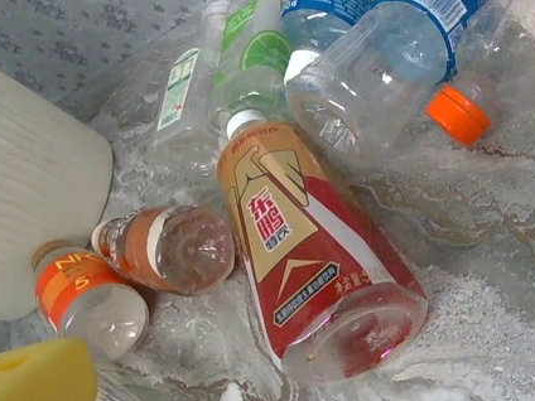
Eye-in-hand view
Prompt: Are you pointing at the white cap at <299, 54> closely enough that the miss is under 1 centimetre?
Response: no

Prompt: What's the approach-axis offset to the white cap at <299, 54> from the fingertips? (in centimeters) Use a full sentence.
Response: Ignoring sideways offset, the white cap at <299, 54> is ahead of the fingertips along the gripper's axis by 25.6 centimetres.

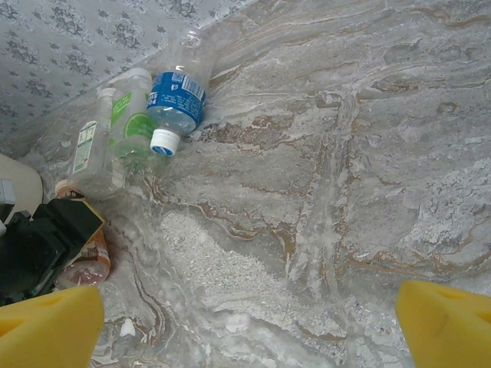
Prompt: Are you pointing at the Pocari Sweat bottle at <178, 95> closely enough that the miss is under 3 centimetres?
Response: no

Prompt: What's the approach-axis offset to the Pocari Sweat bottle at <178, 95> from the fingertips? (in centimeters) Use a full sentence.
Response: Ignoring sideways offset, the Pocari Sweat bottle at <178, 95> is ahead of the fingertips along the gripper's axis by 27.9 centimetres.

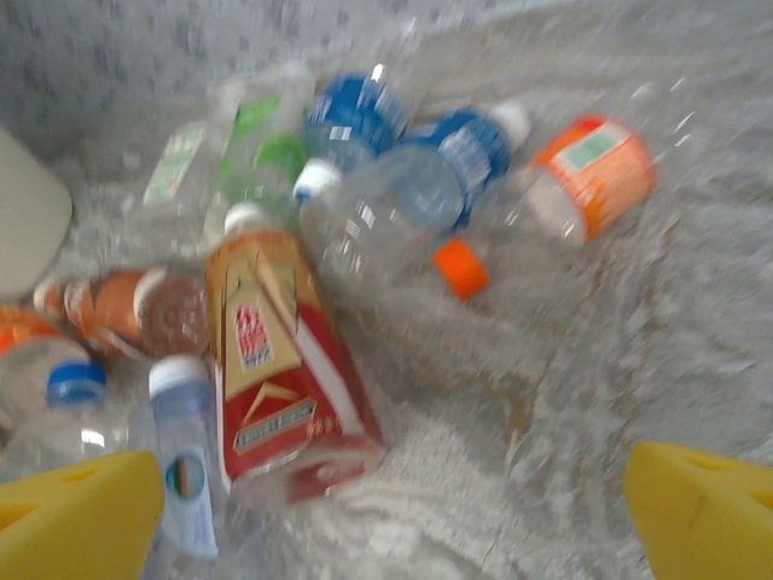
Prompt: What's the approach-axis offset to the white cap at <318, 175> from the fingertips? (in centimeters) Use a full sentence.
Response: Ignoring sideways offset, the white cap at <318, 175> is ahead of the fingertips along the gripper's axis by 23.7 centimetres.

